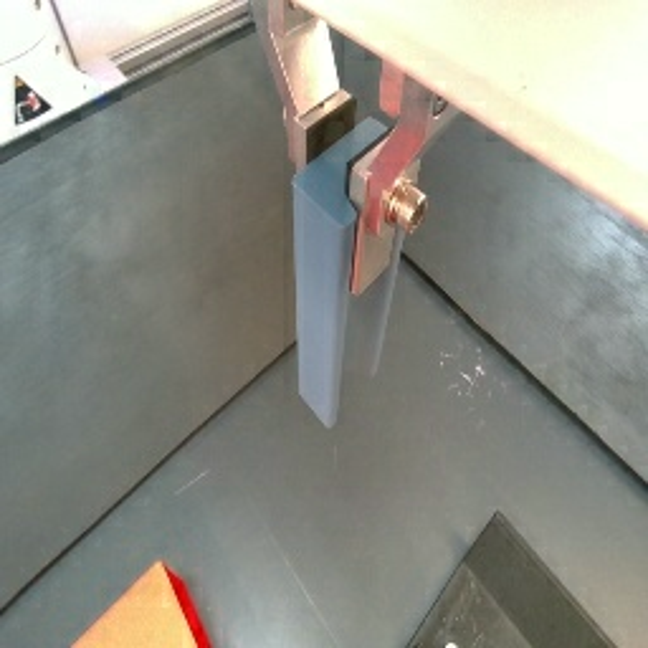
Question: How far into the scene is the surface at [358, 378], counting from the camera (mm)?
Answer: Roughly 384 mm.

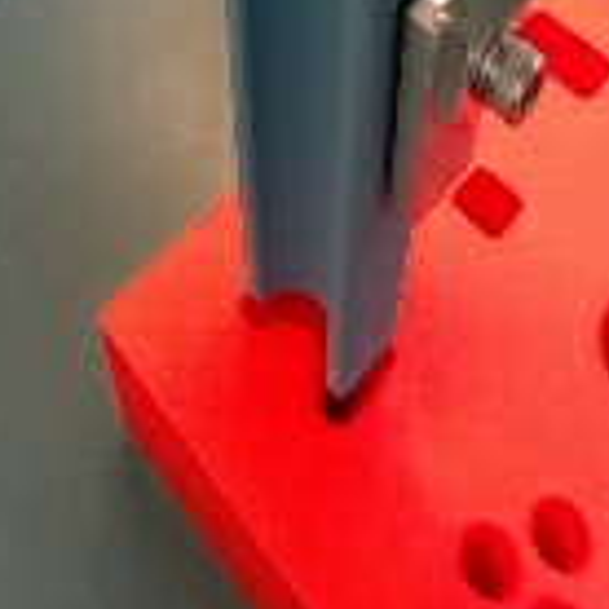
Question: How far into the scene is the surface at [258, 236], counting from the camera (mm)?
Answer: Roughly 170 mm.

